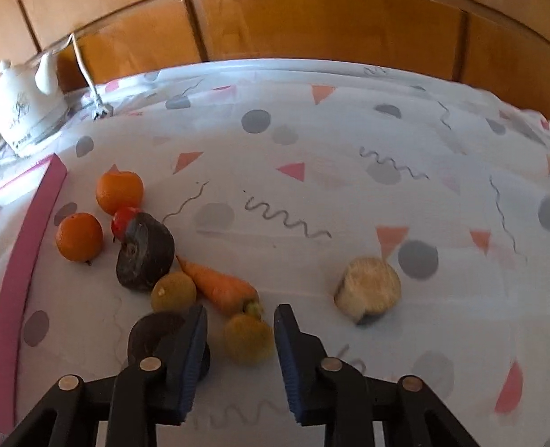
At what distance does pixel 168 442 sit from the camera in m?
0.099

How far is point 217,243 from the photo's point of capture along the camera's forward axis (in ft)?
0.605

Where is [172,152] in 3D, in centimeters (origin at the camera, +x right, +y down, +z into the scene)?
(-10.2, -7.3, 25.9)

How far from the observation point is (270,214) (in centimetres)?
19.8

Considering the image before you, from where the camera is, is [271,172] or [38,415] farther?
[271,172]

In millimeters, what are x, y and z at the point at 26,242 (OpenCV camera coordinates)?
(-213, 13, 165)

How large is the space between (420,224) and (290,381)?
15.8cm

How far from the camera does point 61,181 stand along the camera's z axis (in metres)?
0.242

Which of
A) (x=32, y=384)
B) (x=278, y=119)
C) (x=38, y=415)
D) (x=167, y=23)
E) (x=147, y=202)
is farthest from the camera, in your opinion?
(x=167, y=23)

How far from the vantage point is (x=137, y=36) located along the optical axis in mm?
336

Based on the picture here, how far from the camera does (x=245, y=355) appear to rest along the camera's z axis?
0.398 ft

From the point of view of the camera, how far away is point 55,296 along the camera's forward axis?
0.507ft

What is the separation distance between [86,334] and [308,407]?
6.08 inches

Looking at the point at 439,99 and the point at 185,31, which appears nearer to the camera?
the point at 439,99

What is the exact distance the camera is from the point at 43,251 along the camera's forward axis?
18.2 centimetres

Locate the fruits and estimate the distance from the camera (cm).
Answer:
(121, 193), 18.5 cm

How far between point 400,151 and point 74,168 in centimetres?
35.7

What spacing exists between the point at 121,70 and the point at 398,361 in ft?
1.835
